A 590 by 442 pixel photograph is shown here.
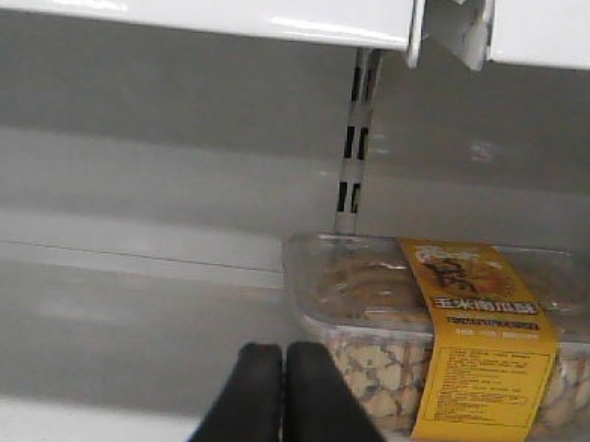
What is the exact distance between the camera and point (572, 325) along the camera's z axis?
465 mm

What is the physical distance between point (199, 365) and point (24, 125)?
0.863ft

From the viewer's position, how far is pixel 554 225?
2.099ft

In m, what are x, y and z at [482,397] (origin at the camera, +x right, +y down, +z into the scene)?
(0.113, 0.108, 0.459)

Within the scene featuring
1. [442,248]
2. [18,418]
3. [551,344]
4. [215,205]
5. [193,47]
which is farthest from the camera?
[215,205]

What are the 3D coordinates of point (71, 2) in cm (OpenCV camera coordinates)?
(-7.5, -7.4, 25.0)

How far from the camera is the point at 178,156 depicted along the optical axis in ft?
2.100

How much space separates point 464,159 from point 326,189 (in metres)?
0.117

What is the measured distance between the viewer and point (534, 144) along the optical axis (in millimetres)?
615

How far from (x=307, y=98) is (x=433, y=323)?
0.808ft

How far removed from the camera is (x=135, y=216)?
0.663 meters

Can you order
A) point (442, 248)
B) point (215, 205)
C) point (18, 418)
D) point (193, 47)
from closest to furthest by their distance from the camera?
1. point (18, 418)
2. point (442, 248)
3. point (193, 47)
4. point (215, 205)

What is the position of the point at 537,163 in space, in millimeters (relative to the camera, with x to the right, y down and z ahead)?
(200, -48, 621)

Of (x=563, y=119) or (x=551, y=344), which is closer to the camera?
(x=551, y=344)

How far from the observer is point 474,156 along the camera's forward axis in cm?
62.3

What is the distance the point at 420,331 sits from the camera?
17.39 inches

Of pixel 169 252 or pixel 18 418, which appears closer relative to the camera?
pixel 18 418

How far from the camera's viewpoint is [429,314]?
460 millimetres

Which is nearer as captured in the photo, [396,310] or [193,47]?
[396,310]

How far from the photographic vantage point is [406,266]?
0.525 metres

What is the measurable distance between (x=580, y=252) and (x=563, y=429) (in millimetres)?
203

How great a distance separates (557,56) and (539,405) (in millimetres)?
299

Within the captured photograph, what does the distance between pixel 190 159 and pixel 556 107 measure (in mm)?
303
